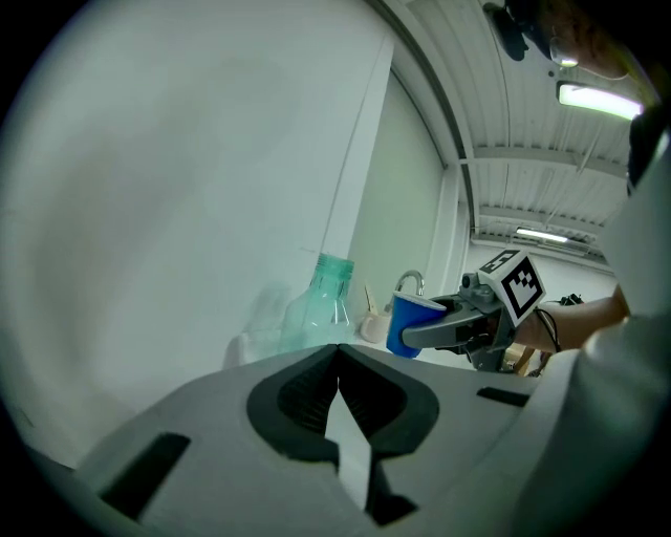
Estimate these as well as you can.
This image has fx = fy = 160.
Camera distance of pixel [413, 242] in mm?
~1159 mm

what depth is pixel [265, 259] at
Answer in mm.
~295 mm

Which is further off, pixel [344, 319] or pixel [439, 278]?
Pixel [439, 278]

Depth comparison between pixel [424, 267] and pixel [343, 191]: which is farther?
Pixel [424, 267]

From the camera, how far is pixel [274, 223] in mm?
~292 mm

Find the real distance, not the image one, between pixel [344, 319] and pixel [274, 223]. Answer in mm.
~222 mm

